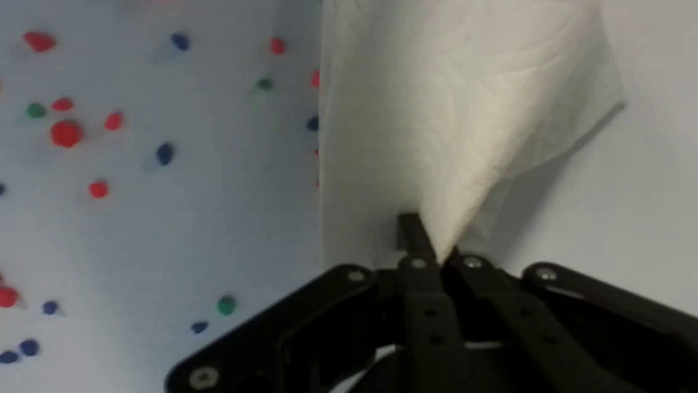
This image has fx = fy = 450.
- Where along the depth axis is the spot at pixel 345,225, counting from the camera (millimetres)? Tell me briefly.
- The spot at pixel 345,225 sits 167 mm from the camera.
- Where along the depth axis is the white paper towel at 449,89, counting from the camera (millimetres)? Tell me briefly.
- The white paper towel at 449,89 sits 150 mm from the camera.
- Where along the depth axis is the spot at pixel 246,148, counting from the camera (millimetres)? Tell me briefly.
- The spot at pixel 246,148 sits 159 mm from the camera.
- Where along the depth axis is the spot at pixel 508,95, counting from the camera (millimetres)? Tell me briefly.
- The spot at pixel 508,95 sits 145 mm from the camera.
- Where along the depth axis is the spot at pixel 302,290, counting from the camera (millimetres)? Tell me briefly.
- The spot at pixel 302,290 sits 115 mm from the camera.
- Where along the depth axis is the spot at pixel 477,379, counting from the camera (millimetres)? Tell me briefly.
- The spot at pixel 477,379 sits 84 mm from the camera.
